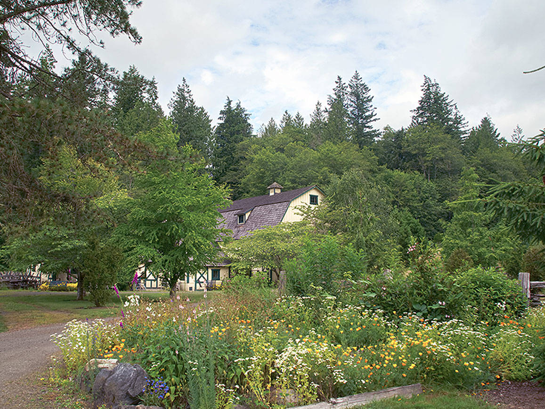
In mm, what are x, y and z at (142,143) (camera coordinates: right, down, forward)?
(-3006, -1412, 9947)

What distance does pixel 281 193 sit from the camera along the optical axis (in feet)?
118

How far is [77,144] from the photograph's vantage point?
936 centimetres

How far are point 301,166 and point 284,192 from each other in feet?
37.5

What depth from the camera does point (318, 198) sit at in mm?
34654

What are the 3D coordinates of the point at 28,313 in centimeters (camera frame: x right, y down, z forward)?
(-901, 402, 1591)

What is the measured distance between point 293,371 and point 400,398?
137 cm

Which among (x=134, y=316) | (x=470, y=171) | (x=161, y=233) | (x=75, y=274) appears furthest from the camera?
(x=470, y=171)

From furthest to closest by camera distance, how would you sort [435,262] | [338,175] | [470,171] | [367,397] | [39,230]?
[338,175] > [470,171] > [39,230] > [435,262] > [367,397]

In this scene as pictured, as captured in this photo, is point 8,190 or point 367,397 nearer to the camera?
point 367,397

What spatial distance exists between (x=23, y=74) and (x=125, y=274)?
16678mm

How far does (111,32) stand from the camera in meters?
10.6

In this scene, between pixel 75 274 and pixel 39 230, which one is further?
pixel 75 274

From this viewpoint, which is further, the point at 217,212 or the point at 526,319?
the point at 217,212

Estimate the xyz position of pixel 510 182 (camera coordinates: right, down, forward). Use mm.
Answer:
(3188, -294, 5760)

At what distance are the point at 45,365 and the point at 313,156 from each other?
4134cm

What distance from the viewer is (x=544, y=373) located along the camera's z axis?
231 inches

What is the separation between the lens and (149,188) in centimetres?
1950

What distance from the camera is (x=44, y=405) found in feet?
18.1

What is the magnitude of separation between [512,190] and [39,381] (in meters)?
7.36

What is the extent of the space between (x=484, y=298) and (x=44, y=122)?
32.6ft

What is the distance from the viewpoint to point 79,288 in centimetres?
2154

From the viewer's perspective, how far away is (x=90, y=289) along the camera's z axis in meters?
17.3
